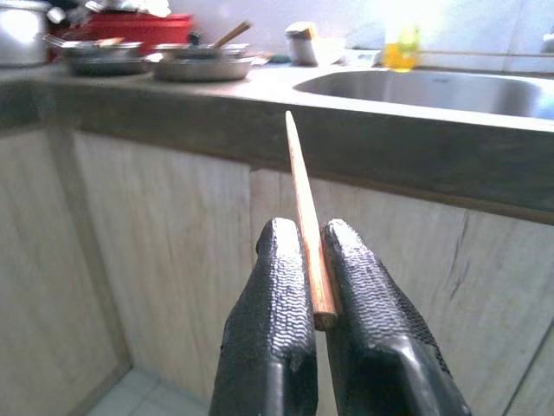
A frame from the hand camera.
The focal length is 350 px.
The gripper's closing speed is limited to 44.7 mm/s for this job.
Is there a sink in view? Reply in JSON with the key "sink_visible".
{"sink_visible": true}
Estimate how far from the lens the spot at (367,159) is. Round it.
38cm
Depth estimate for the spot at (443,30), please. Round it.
76cm
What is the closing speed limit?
The gripper's closing speed limit is 44.7 mm/s.
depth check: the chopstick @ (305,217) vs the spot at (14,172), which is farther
the spot at (14,172)
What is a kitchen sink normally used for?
It is normally used for washing dishes and food.
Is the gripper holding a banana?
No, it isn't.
